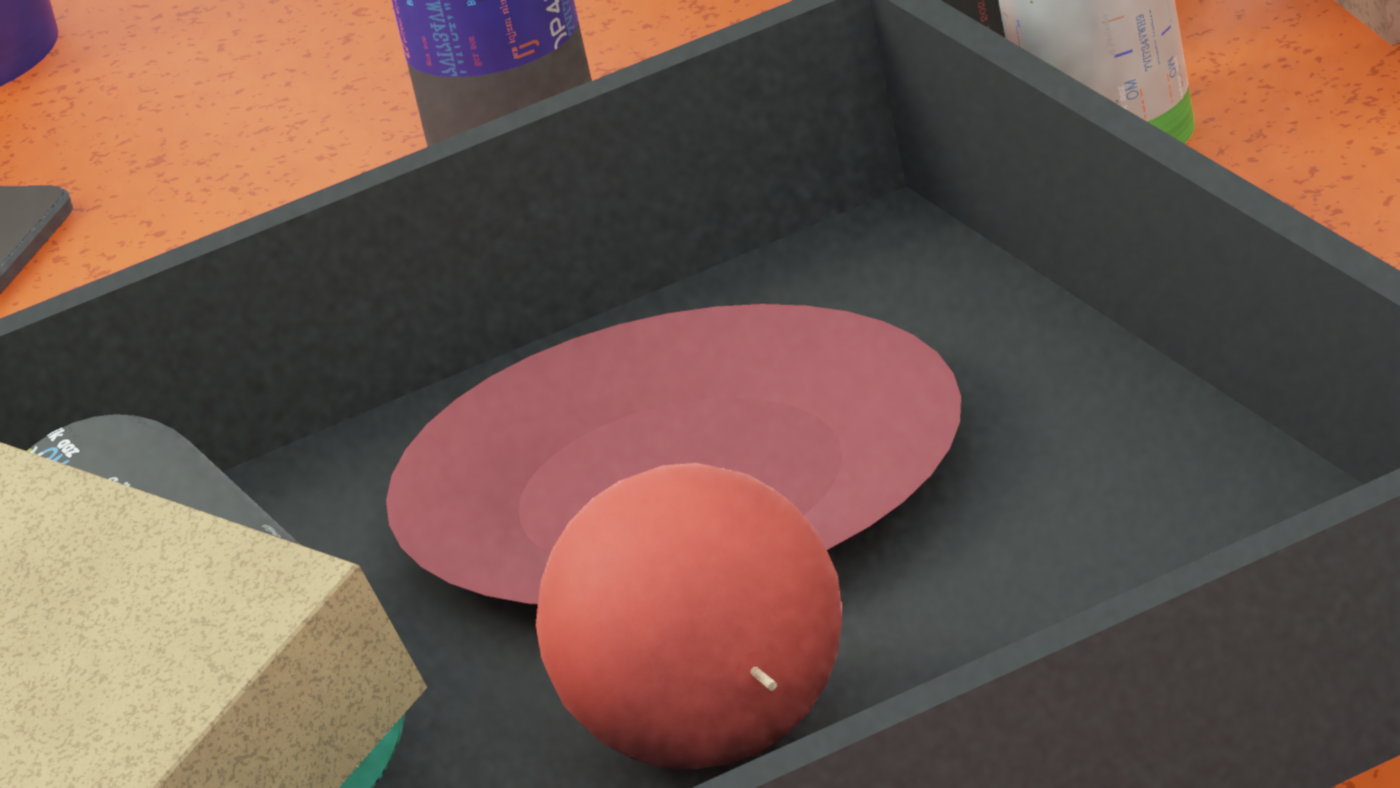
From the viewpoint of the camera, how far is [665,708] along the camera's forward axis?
1.48 m

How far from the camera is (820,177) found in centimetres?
179.2

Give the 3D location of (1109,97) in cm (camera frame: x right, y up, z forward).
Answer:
(13.1, 9.5, 178.1)

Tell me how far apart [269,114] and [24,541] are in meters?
0.51

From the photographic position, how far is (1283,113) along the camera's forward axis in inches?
71.21

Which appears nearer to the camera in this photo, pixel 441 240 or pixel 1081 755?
pixel 1081 755

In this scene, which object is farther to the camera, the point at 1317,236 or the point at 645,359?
the point at 645,359

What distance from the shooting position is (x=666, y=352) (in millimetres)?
1715

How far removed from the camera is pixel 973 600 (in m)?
1.57

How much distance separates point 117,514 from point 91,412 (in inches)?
9.23

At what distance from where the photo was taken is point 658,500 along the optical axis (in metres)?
1.49

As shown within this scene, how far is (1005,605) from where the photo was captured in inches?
61.73

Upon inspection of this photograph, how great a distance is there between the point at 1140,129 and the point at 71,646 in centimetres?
38.9

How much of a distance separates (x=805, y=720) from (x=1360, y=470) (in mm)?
180

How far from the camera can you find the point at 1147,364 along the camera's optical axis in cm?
167.4

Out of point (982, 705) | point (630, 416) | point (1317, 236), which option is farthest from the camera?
point (630, 416)

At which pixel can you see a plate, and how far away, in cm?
(673, 401), 170.2 cm

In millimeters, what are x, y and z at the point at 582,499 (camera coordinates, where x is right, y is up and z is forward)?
(-35, -31, 1660)
